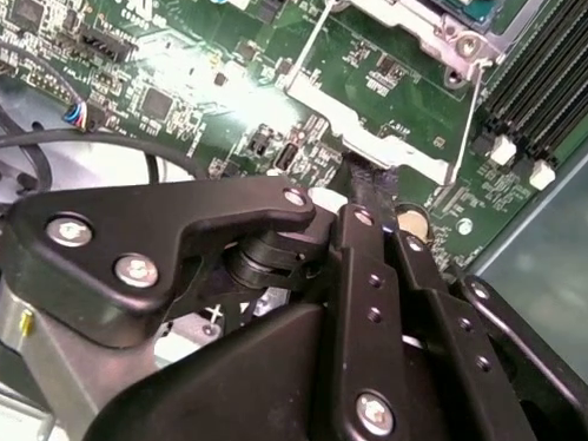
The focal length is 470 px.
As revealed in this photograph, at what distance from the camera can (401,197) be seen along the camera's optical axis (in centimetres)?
21.1

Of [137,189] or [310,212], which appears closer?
[137,189]

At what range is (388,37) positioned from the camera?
0.179 metres

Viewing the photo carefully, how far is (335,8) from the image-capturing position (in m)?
0.174

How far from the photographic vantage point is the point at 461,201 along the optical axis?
209 millimetres

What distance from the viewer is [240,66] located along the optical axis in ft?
0.624

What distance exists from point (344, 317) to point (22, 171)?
0.221 metres

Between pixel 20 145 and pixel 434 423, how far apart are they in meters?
0.195

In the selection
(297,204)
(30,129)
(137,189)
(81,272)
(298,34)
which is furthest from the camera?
(30,129)

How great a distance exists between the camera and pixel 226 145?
0.208 metres

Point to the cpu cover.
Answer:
(359, 130)

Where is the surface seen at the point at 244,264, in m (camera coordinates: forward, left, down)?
(0.111, 0.011, 0.010)

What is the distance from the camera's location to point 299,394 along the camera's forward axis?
69 millimetres

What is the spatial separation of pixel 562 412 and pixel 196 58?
6.78 inches

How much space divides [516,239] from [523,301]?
0.035 m

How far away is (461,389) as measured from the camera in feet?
0.248

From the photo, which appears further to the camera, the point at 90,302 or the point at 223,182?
the point at 223,182

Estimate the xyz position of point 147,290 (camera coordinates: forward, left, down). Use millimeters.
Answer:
(70, 21, 10)
